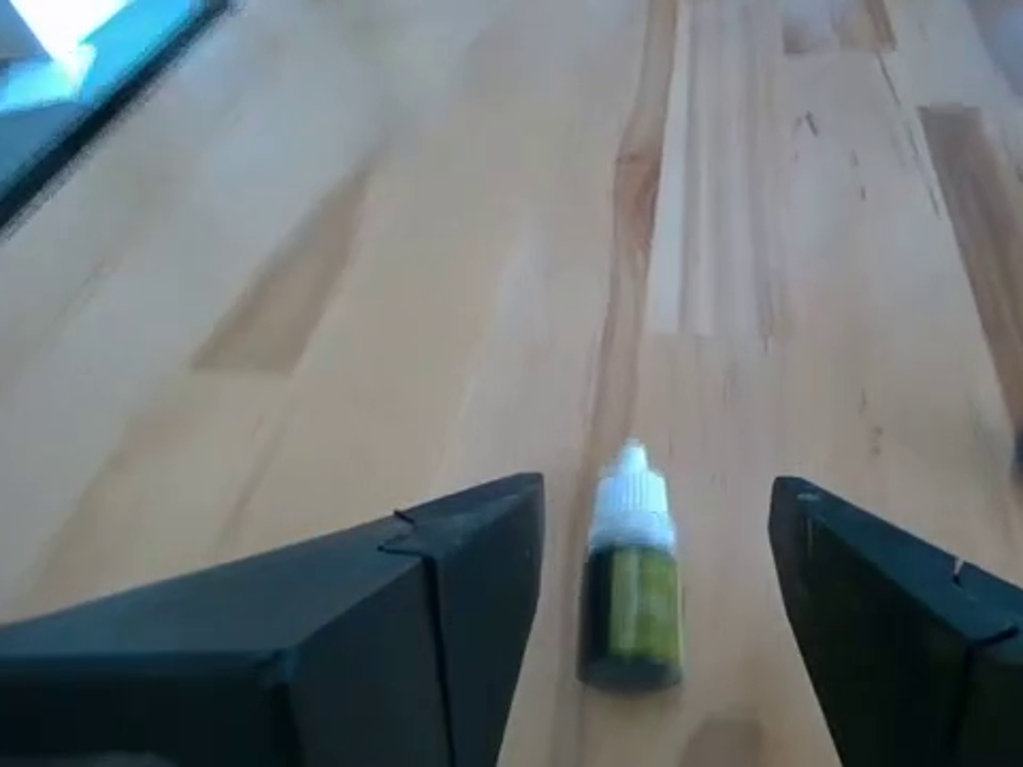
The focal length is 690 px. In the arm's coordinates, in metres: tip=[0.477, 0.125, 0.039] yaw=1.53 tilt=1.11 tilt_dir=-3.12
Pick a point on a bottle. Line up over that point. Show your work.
Bottle: at (627, 597)
Where the gripper would land: (675, 594)
Gap right in the picture ≈ -0.009 m
Gap up in the picture ≈ -0.002 m
Picture right, in the arm's axes = (cos(yaw), sin(yaw)) = (cos(1.53), sin(1.53)) = (0.041, 0.999)
Picture up, in the arm's axes = (-sin(yaw), cos(yaw)) = (-0.999, 0.041)
Move = gap right × picture right + gap up × picture up = -0.009 × (0.041, 0.999) + (-0.002) × (-0.999, 0.041) = (0.002, -0.009) m
New position = tip + move = (0.477, 0.125) + (0.002, -0.009) = (0.479, 0.116) m
Length of the move = √(0.002² + (-0.009)²) = 0.009 m
Lined up already (within 0.02 m)? 0.009 < 0.02, so yes
